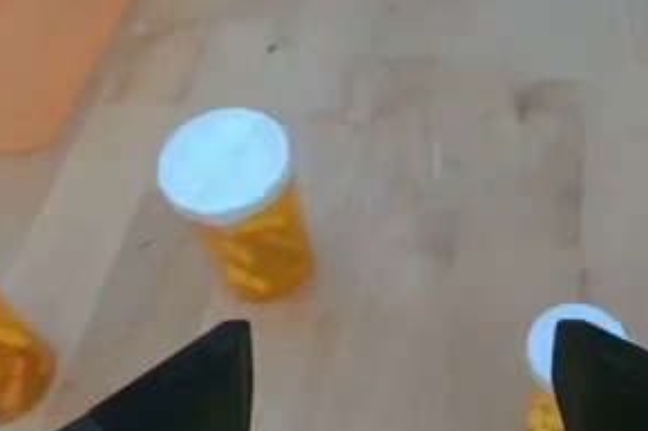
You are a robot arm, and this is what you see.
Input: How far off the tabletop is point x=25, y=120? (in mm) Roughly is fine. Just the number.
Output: 19
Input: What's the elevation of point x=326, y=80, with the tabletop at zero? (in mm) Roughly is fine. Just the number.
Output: 0
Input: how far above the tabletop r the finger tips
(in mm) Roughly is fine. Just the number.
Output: 140
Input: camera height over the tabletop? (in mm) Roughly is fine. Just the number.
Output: 242
